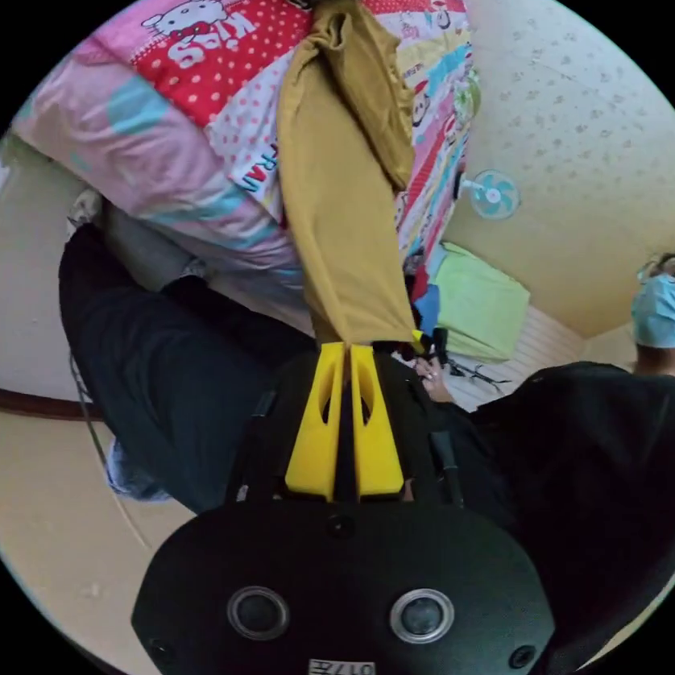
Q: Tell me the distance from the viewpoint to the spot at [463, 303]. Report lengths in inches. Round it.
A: About 96 inches.
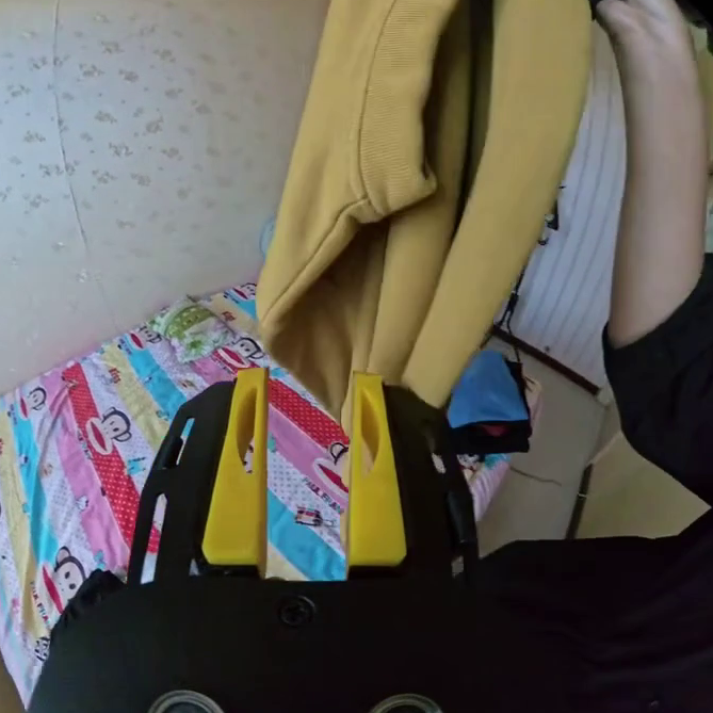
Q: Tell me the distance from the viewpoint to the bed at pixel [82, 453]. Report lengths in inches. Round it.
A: About 34 inches.
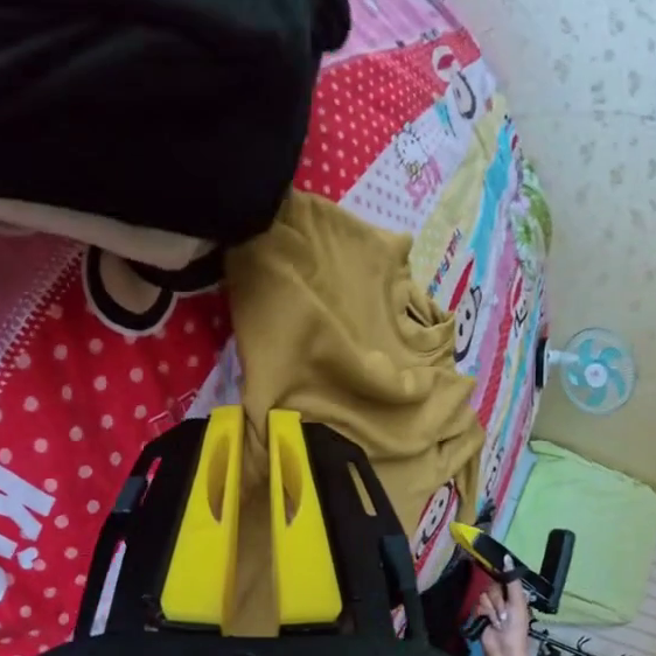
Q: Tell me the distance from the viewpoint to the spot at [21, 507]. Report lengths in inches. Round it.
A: About 5 inches.
